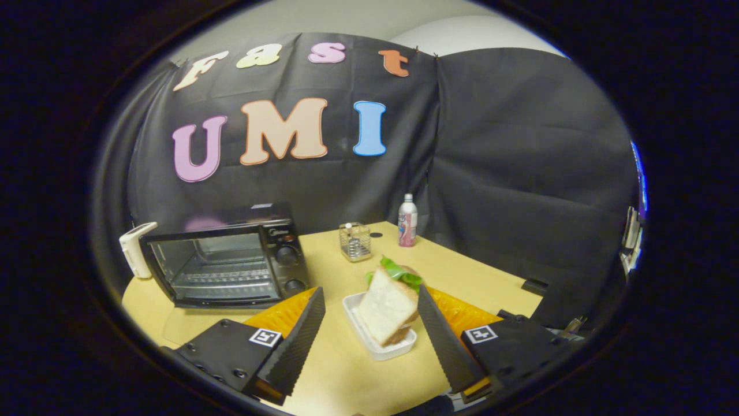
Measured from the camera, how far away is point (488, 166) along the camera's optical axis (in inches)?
29.96

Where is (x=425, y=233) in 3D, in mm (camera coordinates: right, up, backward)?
(328, -127, -1167)

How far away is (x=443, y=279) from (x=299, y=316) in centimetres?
40.2

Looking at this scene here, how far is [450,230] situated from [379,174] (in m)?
0.545

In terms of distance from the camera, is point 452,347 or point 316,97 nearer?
point 452,347

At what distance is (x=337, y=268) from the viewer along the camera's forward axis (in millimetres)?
502

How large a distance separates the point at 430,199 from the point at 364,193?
0.456 meters

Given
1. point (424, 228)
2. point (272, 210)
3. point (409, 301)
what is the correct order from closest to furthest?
1. point (409, 301)
2. point (272, 210)
3. point (424, 228)

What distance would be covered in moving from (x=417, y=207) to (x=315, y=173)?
61.6 cm

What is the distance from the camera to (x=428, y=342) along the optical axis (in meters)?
0.233

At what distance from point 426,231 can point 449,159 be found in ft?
1.738

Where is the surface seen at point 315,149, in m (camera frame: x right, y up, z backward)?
(-0.244, 0.320, -0.726)

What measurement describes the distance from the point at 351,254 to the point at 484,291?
379mm

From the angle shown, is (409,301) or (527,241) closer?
(409,301)

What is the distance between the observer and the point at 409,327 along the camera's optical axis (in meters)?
0.214

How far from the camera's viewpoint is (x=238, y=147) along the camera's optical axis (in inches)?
22.41

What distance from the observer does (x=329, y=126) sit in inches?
28.31

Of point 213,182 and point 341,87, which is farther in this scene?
point 341,87

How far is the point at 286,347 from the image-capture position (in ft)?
0.191

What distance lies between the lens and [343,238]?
575 millimetres

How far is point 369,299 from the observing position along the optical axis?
27.9 centimetres

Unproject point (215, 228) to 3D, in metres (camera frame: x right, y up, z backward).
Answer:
(-0.253, -0.023, -0.223)

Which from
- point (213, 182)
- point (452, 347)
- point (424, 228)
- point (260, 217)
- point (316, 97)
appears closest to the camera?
point (452, 347)
